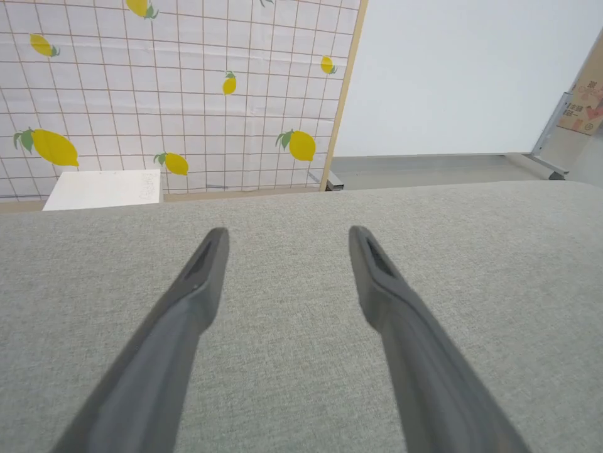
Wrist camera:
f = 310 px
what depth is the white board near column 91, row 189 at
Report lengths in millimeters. The z-distance from the camera to the white board near column 91, row 189 is 662 millimetres.
